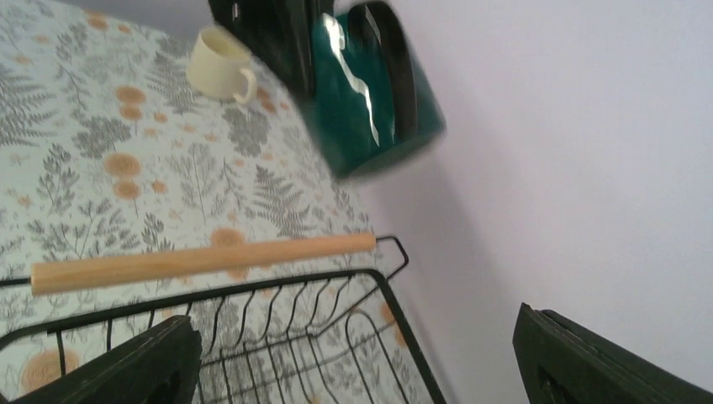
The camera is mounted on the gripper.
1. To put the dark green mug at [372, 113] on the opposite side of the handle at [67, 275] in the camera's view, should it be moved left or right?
left
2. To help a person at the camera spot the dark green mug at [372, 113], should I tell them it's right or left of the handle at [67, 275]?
right
